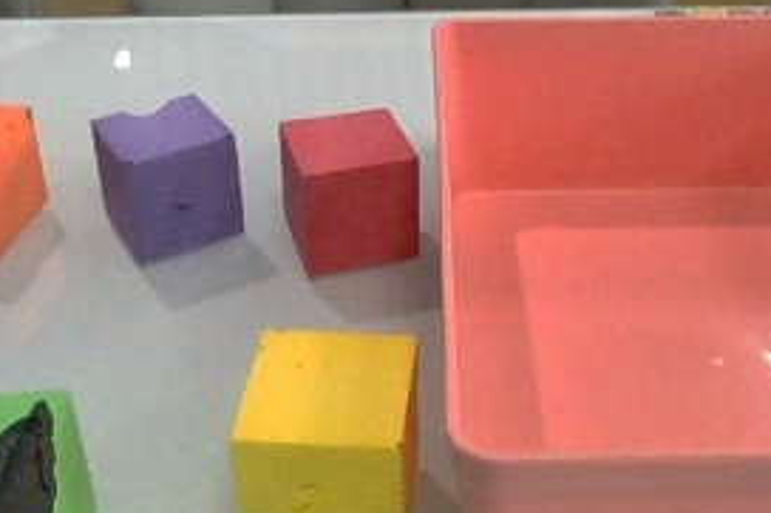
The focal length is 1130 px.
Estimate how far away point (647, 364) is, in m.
0.513
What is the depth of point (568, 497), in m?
0.324
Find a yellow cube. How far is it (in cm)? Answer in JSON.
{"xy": [330, 420], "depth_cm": 39.2}
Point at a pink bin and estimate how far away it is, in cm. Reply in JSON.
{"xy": [758, 265], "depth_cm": 57.8}
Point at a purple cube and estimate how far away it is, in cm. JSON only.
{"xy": [165, 162], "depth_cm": 56.7}
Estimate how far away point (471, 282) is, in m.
0.573
